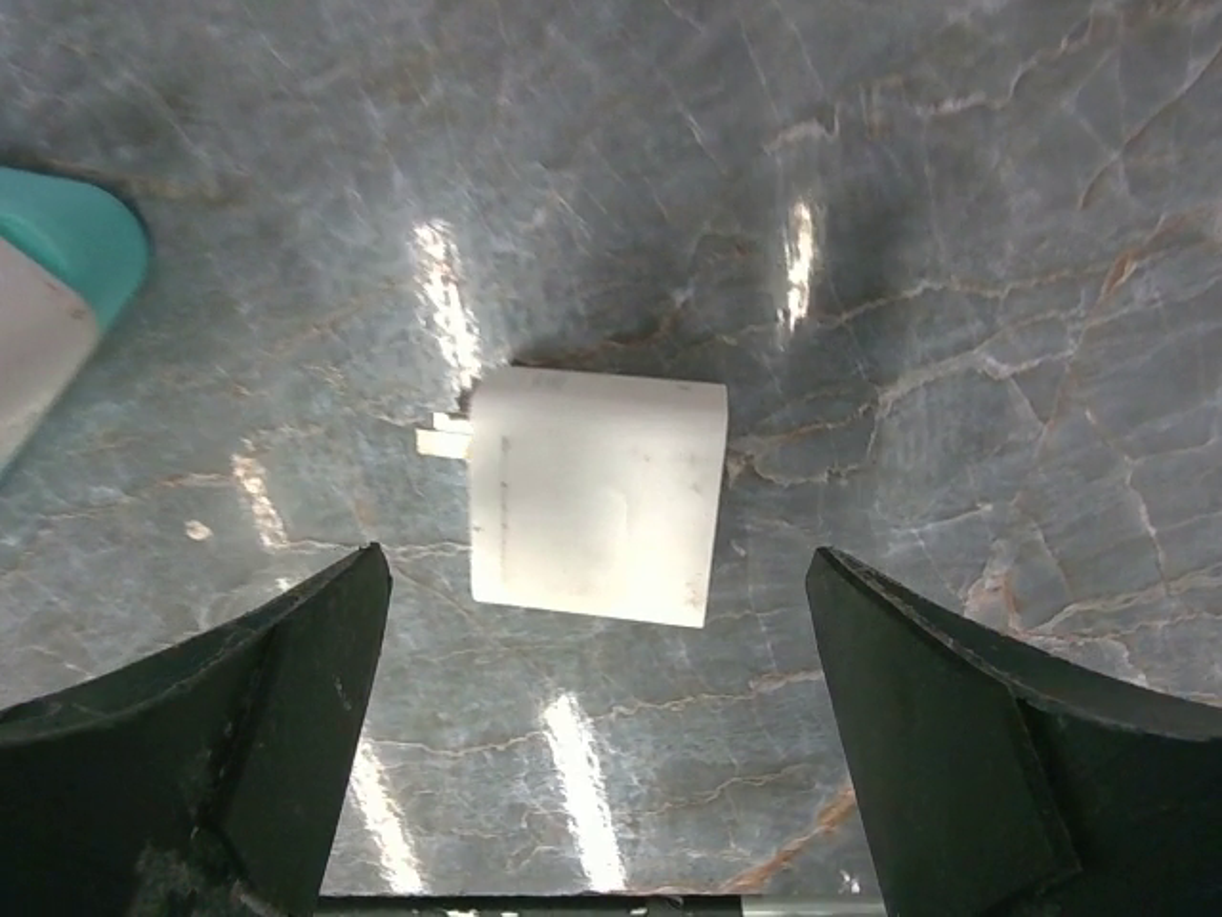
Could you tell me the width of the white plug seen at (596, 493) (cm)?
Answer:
6 centimetres
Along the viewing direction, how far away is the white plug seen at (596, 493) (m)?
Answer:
0.16 metres
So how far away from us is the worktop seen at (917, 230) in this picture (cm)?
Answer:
16 centimetres
